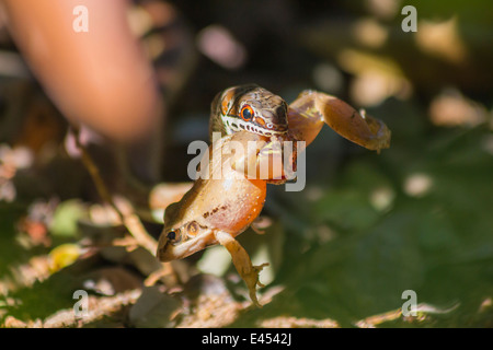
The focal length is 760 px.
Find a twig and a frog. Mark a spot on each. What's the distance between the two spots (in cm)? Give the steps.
Twig: pixel (107, 198), depth ≈ 20.6 cm
Frog: pixel (233, 170), depth ≈ 14.8 cm
Difference across the image ≈ 3.6 cm
Depth difference = 20.6 − 14.8 = 5.8 cm
Total distance = √(difference across the image² + depth difference²) = √(3.6² + 5.8²) = 6.8 cm
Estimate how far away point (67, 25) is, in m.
0.21
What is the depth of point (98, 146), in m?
0.23
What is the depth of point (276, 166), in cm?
14.2
